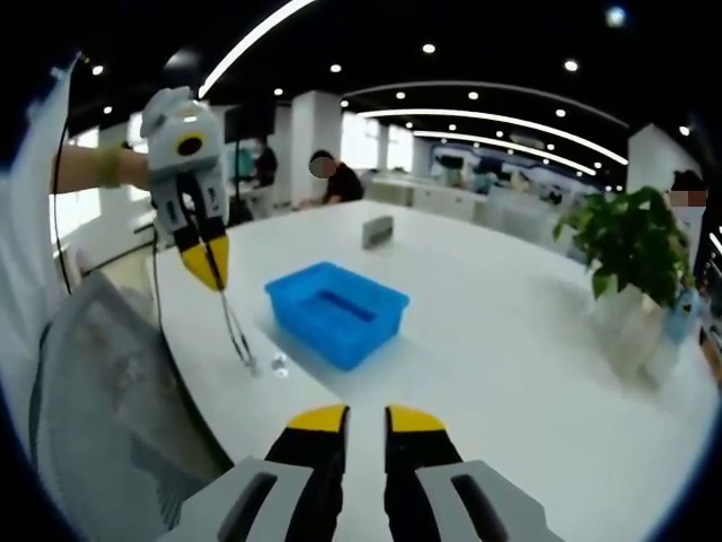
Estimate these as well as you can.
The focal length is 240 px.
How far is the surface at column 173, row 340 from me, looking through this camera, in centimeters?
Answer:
26.9 cm
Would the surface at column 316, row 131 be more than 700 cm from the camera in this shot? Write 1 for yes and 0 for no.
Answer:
0
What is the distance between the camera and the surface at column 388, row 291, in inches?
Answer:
12.7 in
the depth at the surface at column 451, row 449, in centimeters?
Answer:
6.4 cm
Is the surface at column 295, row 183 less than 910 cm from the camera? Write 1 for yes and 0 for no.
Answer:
1
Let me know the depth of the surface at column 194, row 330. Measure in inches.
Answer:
11.7 in
